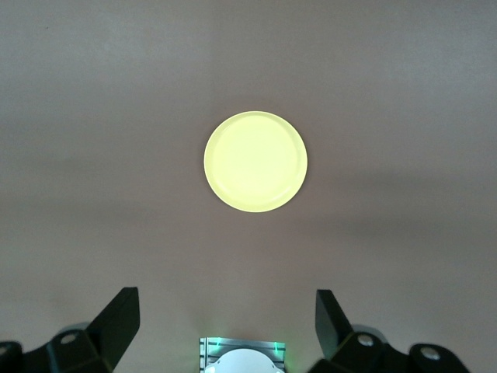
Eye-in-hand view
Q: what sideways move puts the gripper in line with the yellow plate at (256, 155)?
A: right by 0.026 metres
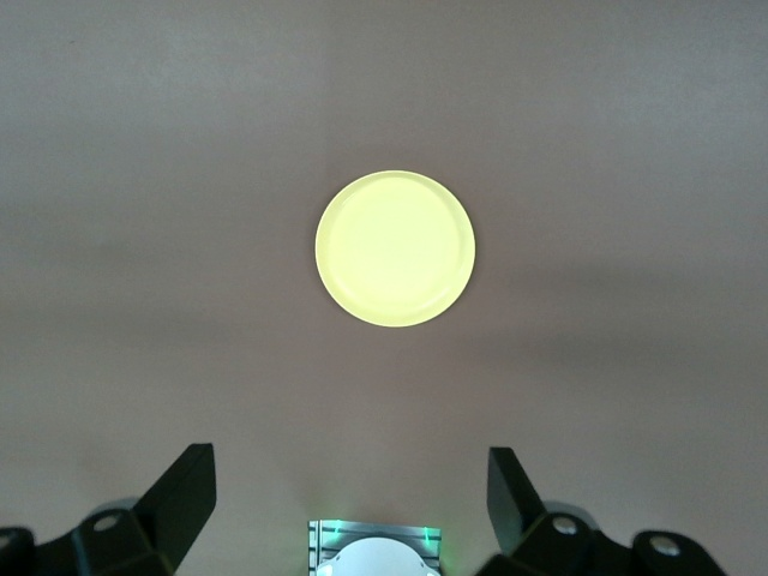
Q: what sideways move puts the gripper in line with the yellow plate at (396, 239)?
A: right by 0.026 metres
